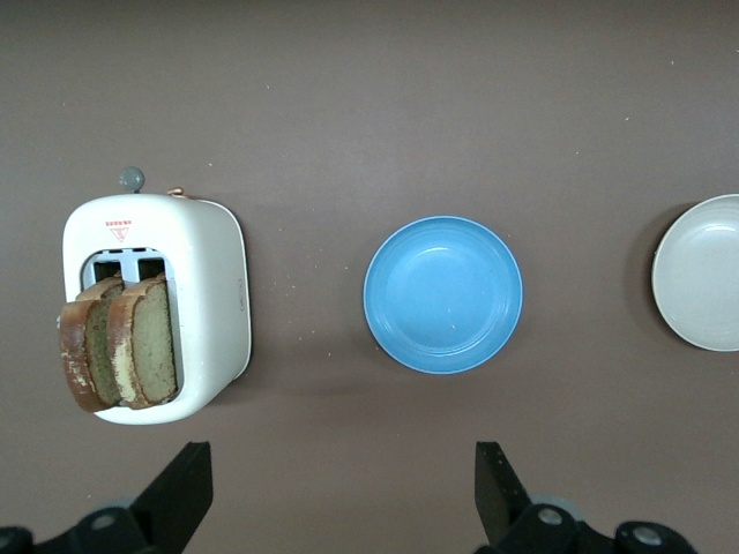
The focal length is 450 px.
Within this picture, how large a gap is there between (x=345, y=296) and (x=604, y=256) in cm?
33.9

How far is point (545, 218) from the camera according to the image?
0.573 m

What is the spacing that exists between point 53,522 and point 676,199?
0.934m

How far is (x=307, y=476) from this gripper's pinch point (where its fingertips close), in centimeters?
48.9

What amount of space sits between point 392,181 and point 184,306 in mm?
291

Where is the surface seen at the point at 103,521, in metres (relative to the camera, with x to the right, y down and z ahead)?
(-0.062, 0.055, 0.102)

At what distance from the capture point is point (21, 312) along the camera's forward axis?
0.579 meters

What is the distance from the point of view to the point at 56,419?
59.3 cm

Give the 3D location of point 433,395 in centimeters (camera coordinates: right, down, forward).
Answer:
(8.0, 15.1, 59.3)

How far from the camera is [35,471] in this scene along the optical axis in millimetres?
600

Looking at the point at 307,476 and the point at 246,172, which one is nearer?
the point at 246,172

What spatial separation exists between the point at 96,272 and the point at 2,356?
0.297m

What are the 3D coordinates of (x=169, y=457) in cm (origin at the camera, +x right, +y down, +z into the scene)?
(-27.6, 23.7, 59.9)

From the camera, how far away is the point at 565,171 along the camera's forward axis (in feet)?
1.861

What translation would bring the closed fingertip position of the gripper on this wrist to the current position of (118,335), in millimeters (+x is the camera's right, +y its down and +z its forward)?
(-191, -20, 186)

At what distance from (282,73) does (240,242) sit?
0.711 feet

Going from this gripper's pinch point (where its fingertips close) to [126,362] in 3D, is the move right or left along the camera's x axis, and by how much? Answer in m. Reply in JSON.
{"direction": "left", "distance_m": 0.185}

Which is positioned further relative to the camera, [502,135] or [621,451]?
[621,451]

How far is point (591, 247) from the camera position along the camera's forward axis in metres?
0.577

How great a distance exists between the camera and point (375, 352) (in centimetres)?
58.7

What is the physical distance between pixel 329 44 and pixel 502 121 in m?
0.236

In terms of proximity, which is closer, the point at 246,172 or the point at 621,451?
the point at 246,172

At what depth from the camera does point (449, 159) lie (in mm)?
565

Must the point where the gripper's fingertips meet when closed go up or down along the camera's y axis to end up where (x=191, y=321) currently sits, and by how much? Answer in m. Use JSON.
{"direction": "up", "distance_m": 0.025}

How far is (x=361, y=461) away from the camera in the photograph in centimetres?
60.1
